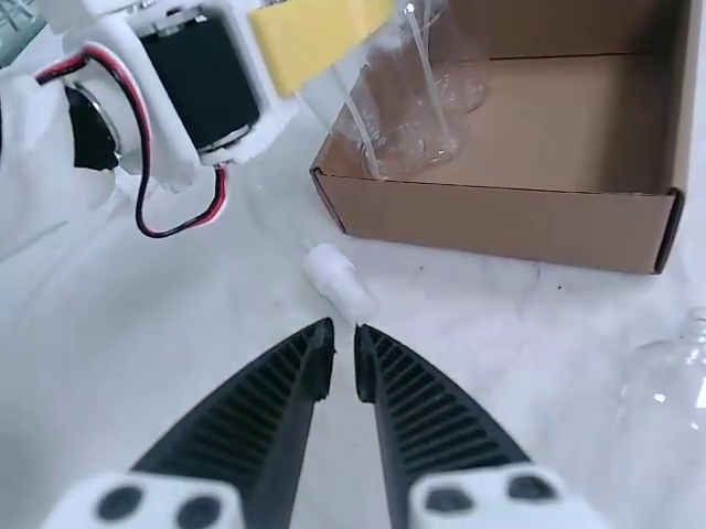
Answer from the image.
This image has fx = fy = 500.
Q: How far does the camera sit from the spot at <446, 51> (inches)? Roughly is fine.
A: That's 11 inches.
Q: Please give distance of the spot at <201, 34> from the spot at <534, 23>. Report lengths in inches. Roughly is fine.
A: They're about 9 inches apart.
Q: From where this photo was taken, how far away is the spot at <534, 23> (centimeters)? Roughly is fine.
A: 29 centimeters, roughly.
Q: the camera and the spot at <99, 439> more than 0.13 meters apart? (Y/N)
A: Y.
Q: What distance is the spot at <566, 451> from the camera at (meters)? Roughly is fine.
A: Depth: 0.19 meters.
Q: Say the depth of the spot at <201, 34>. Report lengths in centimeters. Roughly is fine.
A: It's roughly 13 centimeters from the lens.
